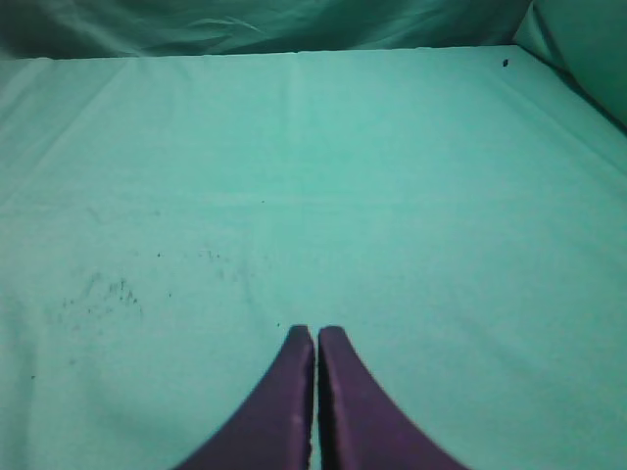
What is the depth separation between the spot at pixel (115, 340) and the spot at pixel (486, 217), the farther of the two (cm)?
7.4 centimeters
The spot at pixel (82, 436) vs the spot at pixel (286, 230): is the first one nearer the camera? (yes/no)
yes
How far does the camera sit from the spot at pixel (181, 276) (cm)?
32.8 centimeters
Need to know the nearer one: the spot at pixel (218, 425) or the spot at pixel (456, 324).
the spot at pixel (218, 425)
